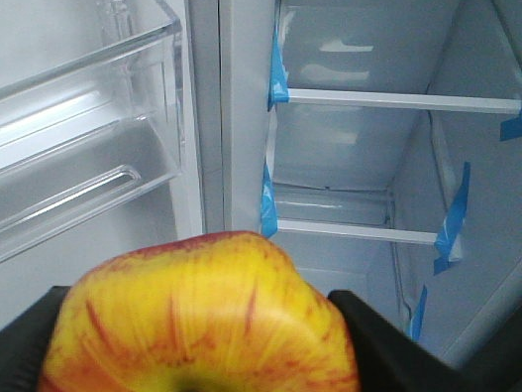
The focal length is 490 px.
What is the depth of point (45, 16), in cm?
25.3
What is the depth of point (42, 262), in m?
0.388
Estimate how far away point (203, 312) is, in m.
0.082
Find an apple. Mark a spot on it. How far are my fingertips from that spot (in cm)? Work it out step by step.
Where the fingertips would meet: pixel (205, 322), depth ≈ 12.0 cm
Apple: pixel (195, 346), depth ≈ 8.1 cm
Forward = object depth - fingertip depth = 8.1 - 12.0 = -3.9 cm
Right of the fingertips ≈ -0.2 cm
Down from the fingertips ≈ -0.6 cm
Straight-line distance = sqrt(forward^2 + right^2 + down^2) = sqrt((-3.9)^2 + (-0.2)^2 + (-0.6)^2) = 4.0 cm
